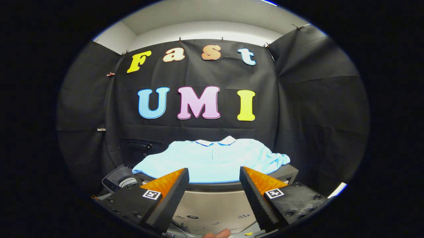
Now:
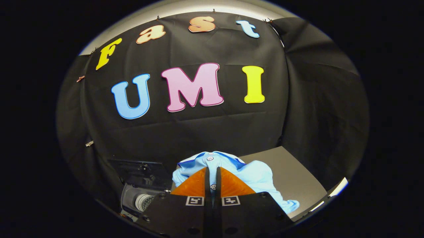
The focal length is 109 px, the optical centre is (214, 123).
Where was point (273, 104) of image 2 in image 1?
[263, 123]
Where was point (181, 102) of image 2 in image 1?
[188, 113]
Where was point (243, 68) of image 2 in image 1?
[238, 92]
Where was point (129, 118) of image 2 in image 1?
[146, 117]
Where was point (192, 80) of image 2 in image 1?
[198, 97]
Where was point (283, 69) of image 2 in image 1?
[273, 92]
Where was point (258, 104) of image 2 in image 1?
[248, 122]
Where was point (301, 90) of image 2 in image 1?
[288, 109]
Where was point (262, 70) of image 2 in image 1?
[254, 94]
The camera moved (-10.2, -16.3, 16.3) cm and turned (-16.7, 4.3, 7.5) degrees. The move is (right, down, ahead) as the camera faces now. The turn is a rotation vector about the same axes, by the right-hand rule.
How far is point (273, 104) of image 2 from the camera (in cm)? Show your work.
Same point in image 1: (263, 123)
Lens distortion: too large to triangulate
Depth ~ 73.3 cm
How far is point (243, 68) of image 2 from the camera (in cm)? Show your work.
Same point in image 1: (238, 92)
Lens distortion: too large to triangulate
Depth ~ 61.7 cm
